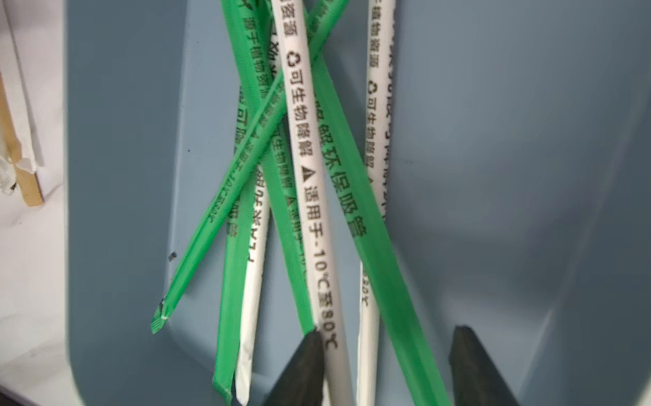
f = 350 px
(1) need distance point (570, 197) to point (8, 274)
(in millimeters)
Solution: About 360 millimeters.
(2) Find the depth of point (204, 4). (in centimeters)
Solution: About 14.8 centimeters.
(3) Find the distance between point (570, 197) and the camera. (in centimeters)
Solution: About 9.7 centimeters.
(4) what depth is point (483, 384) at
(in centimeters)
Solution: About 7.5 centimeters.
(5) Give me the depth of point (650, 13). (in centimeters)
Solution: About 7.5 centimeters.
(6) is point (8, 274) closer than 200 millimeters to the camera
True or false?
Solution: False.
